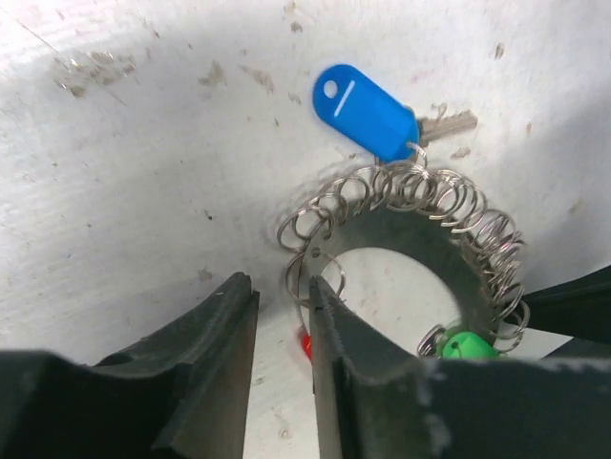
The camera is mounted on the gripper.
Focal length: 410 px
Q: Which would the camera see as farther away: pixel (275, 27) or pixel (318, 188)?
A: pixel (318, 188)
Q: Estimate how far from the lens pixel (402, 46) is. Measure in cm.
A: 15.7 cm
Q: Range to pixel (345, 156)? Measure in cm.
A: 16.0 cm
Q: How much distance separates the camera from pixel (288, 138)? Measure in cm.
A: 14.8 cm
